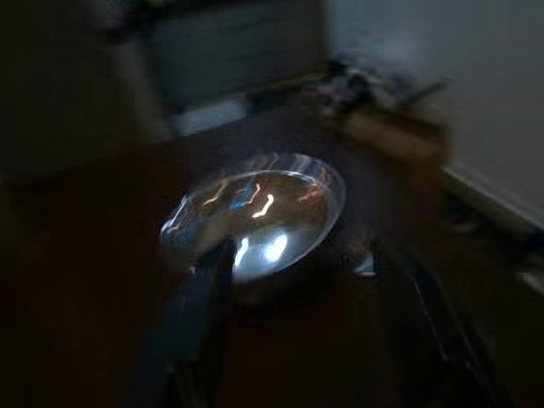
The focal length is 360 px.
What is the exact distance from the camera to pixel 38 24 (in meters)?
0.845

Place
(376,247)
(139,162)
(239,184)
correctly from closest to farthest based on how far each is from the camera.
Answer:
(376,247), (239,184), (139,162)

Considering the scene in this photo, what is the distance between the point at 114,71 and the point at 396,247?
1028mm

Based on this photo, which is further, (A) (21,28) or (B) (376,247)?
(A) (21,28)

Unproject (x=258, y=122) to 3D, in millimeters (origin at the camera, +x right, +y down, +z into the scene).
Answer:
(-30, -174, 757)

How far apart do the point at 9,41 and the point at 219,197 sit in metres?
0.823

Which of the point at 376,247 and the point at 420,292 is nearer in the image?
the point at 420,292

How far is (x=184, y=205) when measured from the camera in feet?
1.248

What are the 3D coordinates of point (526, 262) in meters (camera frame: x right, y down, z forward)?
(0.677, 0.156, 0.923)

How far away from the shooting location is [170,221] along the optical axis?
1.216 feet

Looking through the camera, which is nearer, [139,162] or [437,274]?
[437,274]

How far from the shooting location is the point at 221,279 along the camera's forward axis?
9.0 cm

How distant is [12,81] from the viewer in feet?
2.858

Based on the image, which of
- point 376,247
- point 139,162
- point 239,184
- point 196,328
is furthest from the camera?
point 139,162

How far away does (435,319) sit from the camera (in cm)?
7.2

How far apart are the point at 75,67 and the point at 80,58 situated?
25mm

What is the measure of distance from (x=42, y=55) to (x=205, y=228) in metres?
0.814

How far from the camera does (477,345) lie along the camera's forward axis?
6.7cm

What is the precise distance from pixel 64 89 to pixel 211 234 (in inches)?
31.64

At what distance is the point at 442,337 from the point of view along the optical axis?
68mm

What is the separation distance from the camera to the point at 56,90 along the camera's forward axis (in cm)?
90.9

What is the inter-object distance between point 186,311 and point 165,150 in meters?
0.747

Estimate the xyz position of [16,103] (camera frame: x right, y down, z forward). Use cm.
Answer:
(-64.7, -25.4, 89.1)
